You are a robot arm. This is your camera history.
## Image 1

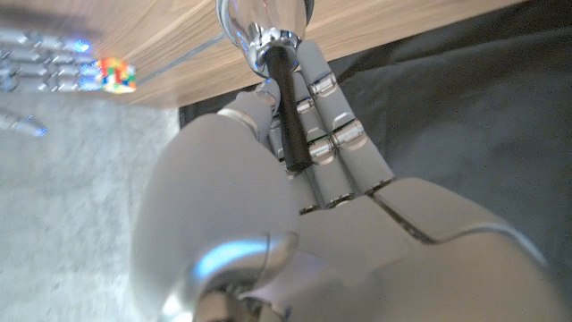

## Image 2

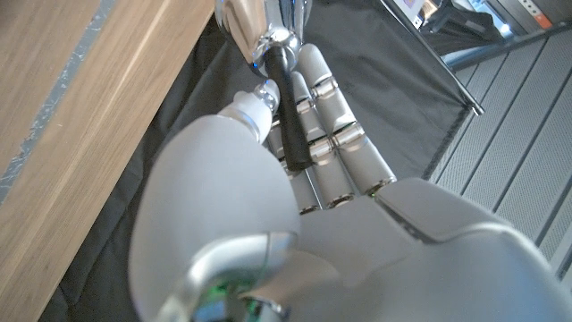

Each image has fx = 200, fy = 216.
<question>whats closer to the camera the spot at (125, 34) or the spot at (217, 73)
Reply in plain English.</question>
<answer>The spot at (125, 34) sits closer.</answer>
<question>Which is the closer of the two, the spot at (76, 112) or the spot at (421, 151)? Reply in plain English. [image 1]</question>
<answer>The spot at (421, 151) is closest.</answer>
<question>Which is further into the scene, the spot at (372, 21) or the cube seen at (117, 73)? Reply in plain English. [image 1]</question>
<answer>The cube seen at (117, 73) is more distant.</answer>
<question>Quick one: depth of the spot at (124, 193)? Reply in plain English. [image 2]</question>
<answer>About 54.9 cm from the camera.</answer>
